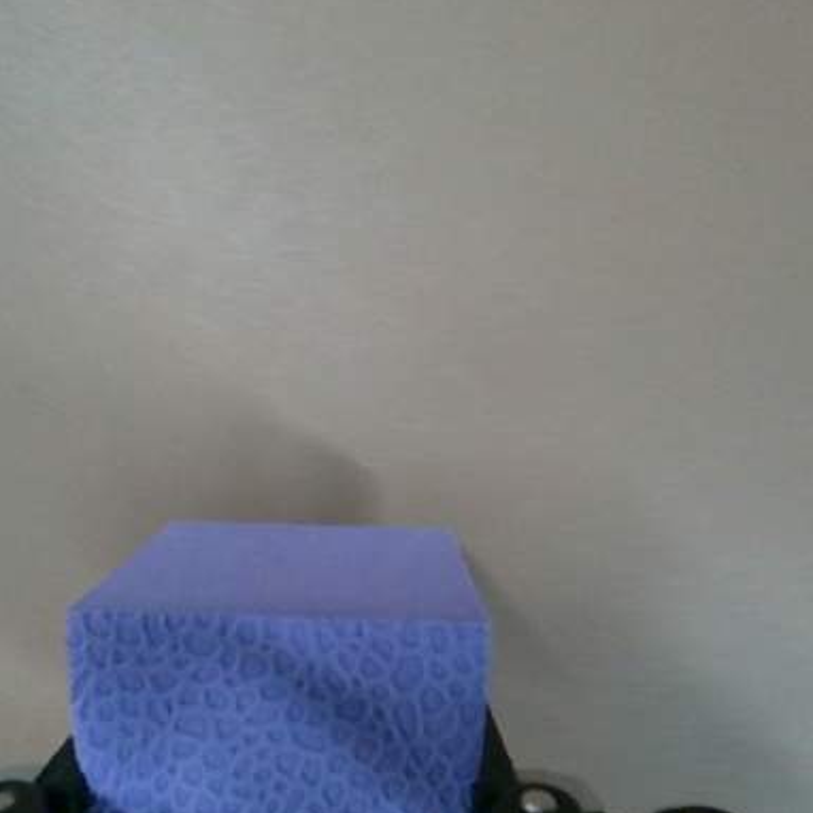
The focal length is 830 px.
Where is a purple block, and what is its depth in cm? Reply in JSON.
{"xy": [279, 677], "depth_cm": 11.6}
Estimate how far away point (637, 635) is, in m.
0.203
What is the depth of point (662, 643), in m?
0.203
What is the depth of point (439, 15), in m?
0.195
